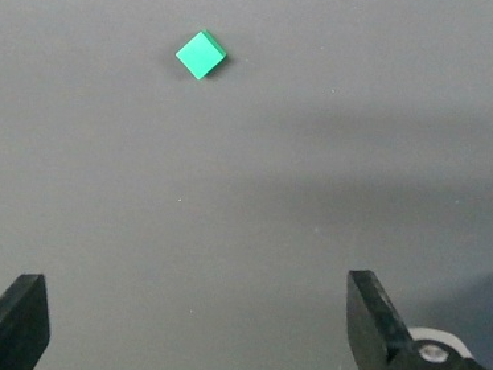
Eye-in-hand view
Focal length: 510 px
The z-distance from the camera to the green cube @ x=202, y=53 is 51.5 centimetres.
